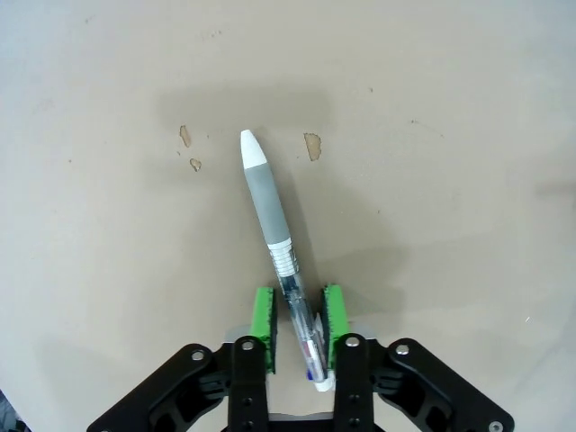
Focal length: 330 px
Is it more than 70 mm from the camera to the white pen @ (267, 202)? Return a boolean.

True

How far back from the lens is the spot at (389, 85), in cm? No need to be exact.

13 cm

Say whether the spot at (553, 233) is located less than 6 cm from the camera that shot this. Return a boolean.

False

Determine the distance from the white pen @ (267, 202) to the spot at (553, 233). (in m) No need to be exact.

0.16 m

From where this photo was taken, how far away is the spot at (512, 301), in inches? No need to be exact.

6 in

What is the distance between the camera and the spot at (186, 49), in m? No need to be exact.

0.13 m

